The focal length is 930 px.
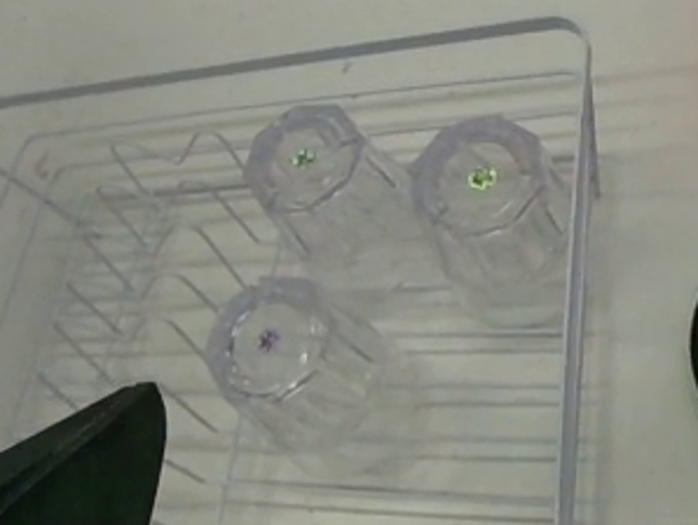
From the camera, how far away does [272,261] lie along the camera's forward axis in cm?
59.8

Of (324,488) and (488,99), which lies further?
(488,99)

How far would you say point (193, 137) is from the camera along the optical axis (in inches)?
26.80

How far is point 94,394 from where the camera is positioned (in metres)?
0.61

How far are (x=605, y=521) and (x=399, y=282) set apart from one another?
0.606 ft

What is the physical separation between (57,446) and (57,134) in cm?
66.7

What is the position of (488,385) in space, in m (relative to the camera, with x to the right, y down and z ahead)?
(0.076, 0.067, 0.494)

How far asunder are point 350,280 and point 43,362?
0.23 m

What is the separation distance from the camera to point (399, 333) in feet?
1.75

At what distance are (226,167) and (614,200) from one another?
0.904ft

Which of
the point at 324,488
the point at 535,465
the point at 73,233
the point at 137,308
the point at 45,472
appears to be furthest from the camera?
the point at 73,233

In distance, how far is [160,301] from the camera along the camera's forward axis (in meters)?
0.62

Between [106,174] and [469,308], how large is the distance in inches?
12.92

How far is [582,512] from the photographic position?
1.455 ft

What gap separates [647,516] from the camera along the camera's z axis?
16.89 inches

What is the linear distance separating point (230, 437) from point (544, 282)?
210 mm

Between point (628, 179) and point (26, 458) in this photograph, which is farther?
point (628, 179)

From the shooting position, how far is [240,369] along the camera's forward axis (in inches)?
16.96

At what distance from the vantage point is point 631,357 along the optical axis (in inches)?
18.38

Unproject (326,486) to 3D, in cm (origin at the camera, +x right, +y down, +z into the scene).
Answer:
(-1.1, 12.3, 50.9)

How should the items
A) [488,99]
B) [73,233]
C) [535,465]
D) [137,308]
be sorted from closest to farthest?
[535,465] < [488,99] < [137,308] < [73,233]

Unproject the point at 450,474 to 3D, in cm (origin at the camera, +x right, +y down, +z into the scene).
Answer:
(5.4, 11.1, 48.1)

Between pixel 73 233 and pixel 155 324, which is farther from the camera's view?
pixel 73 233
